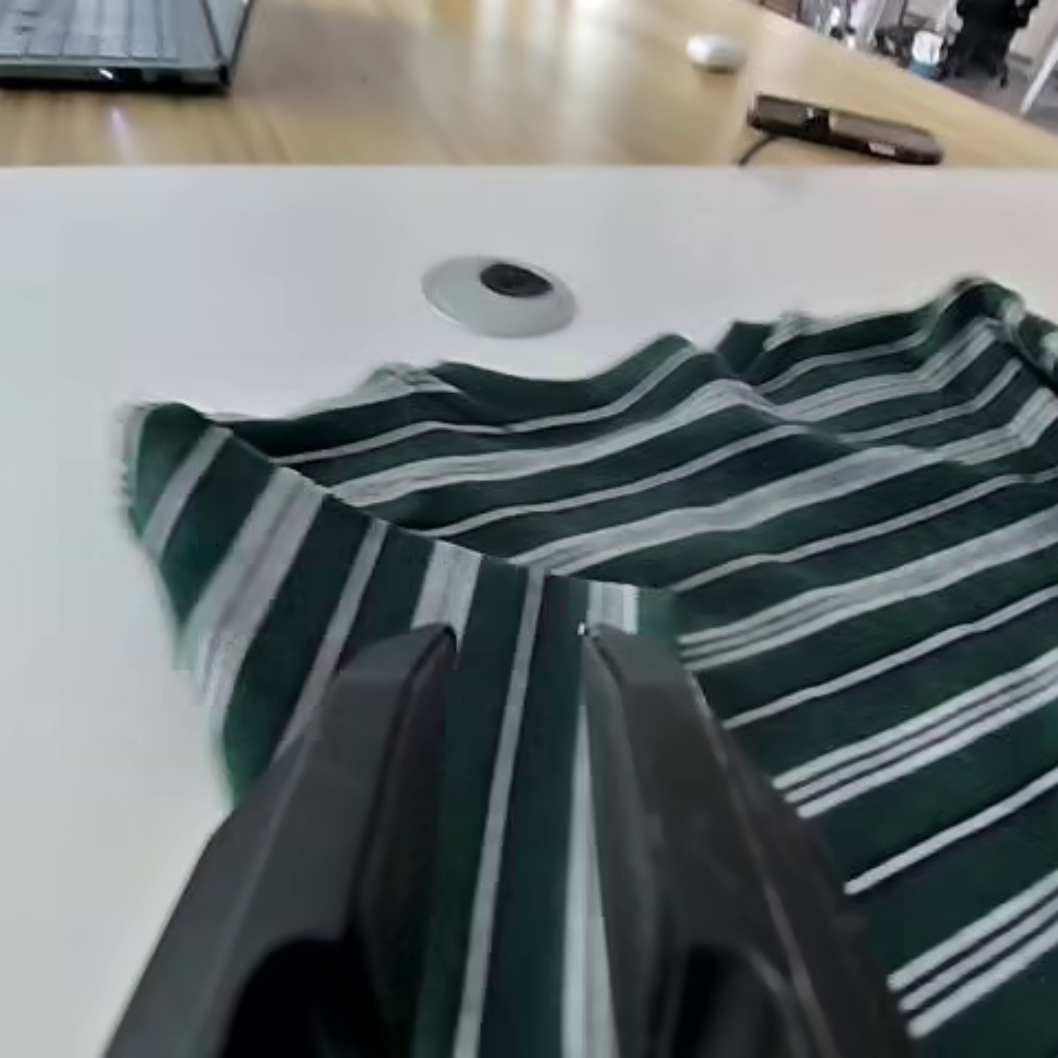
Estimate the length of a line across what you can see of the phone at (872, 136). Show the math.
Actual span ~ 13.6 cm
Edge pixels: (749, 109), (941, 151)
Span in pixels = sqrt((941 - 749)**2 + (151 - 109)**2) = 197 px
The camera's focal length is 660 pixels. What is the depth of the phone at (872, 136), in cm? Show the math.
Depth = focal length * actual span / span in pixels = 660 * 13.6 / 197 = 45.6 cm
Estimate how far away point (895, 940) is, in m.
0.128
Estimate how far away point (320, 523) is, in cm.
15.8
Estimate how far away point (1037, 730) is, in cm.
16.0
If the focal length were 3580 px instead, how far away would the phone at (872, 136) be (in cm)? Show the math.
Depth = focal length * actual span / span in pixels = 3580 * 13.6 / 197 = 247.1 cm
